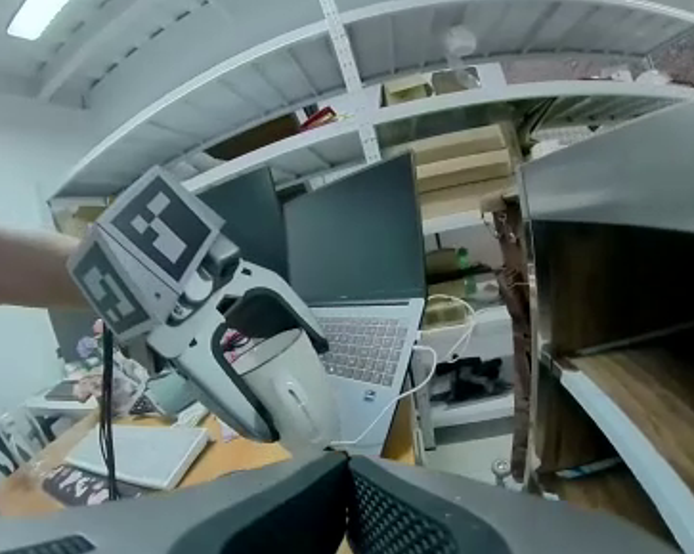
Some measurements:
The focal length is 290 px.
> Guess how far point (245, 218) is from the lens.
78.7 centimetres or so.
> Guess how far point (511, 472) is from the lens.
75.8 centimetres or so.
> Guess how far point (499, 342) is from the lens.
146.2 centimetres or so.
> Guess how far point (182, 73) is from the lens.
155.2 centimetres or so.
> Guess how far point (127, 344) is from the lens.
16.0 centimetres or so.
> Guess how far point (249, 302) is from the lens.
23.8 centimetres or so.
